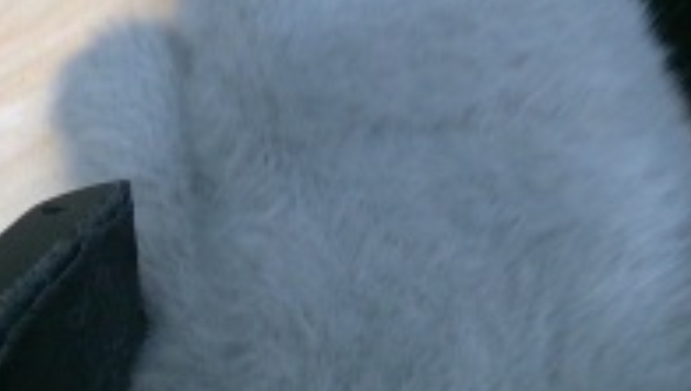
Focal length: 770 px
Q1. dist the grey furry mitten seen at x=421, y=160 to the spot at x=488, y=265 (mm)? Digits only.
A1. 21

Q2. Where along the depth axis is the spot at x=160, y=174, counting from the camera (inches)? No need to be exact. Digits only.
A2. 5

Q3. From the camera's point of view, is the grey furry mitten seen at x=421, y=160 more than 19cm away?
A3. no

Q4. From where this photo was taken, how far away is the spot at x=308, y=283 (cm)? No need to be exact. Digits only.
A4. 11

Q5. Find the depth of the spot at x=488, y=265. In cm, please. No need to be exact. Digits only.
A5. 11

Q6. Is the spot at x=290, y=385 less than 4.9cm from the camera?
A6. no

